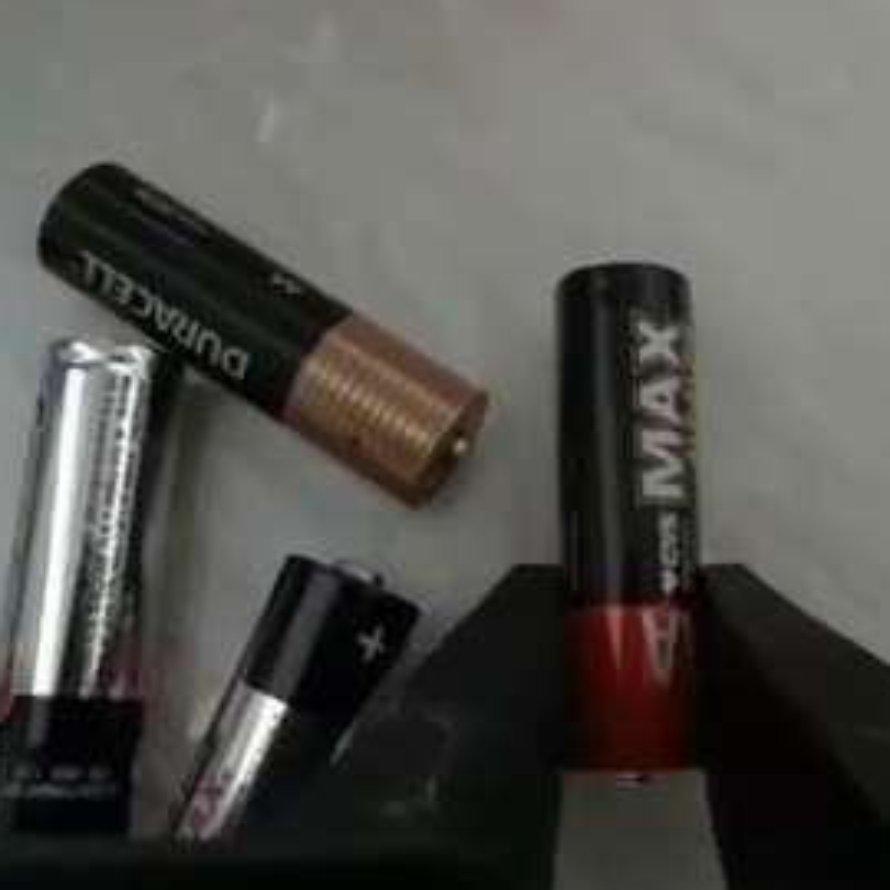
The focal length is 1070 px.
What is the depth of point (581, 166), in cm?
11.9
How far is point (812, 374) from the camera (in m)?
0.11
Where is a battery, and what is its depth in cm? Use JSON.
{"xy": [331, 374], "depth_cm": 10.2}
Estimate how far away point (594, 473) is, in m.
0.10
